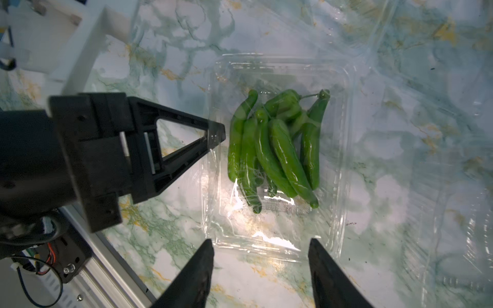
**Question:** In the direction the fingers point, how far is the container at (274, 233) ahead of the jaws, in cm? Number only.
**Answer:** 8.9

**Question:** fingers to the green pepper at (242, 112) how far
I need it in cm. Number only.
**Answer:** 13.1

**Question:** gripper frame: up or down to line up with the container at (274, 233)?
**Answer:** down

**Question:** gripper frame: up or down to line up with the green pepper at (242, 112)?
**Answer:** up

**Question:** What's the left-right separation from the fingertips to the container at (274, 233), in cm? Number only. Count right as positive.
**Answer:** 2.5

